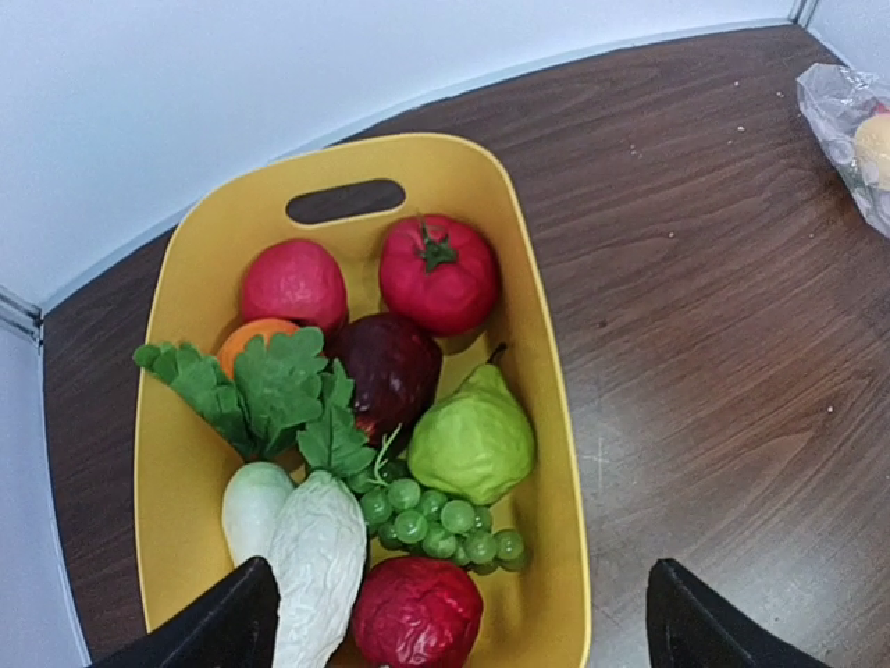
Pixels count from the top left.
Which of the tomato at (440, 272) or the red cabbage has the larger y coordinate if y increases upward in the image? The tomato.
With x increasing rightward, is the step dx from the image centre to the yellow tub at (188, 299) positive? No.
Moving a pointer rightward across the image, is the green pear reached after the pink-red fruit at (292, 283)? Yes.
